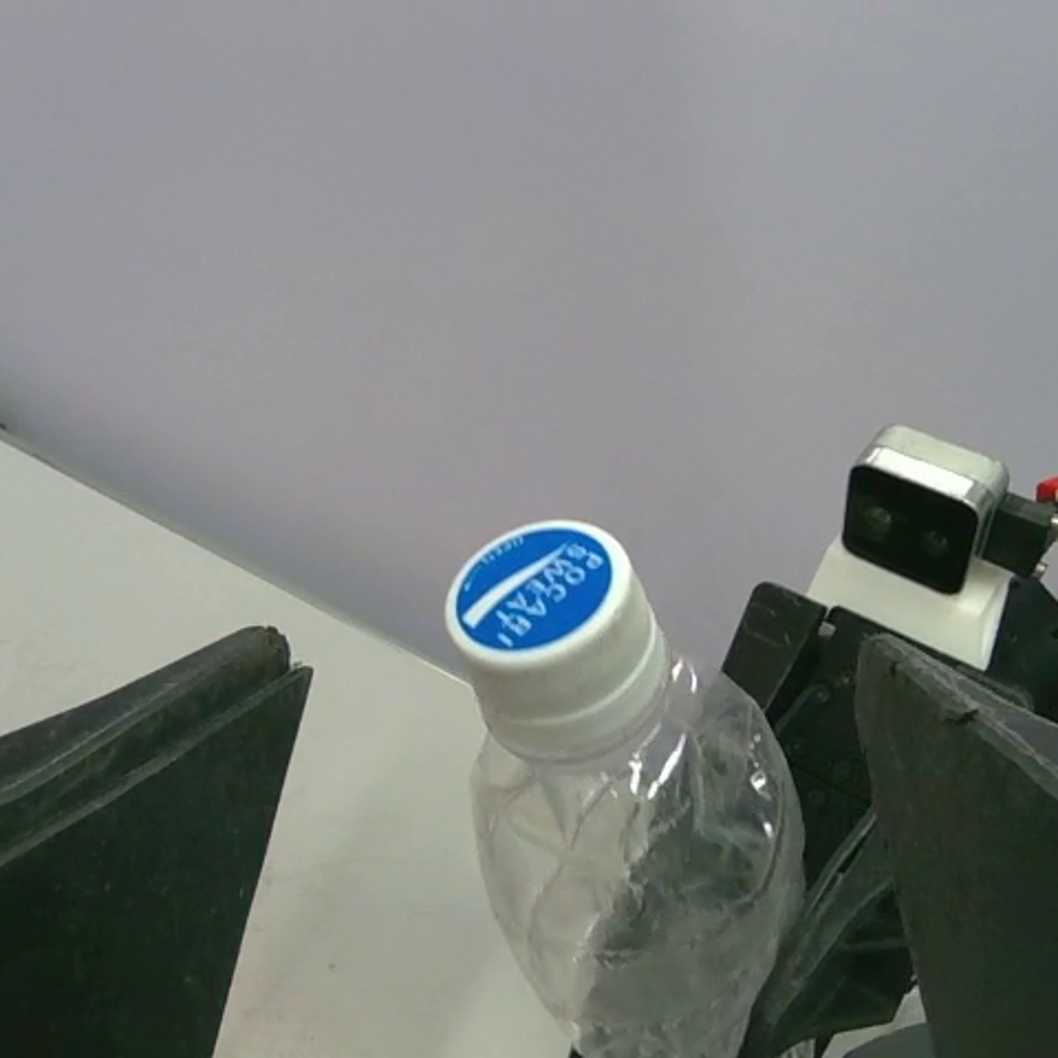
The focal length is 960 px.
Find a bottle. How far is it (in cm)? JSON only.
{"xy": [638, 816], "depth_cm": 15.3}
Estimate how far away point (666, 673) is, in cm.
14.7
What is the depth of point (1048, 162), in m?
0.599
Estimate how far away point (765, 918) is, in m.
0.175
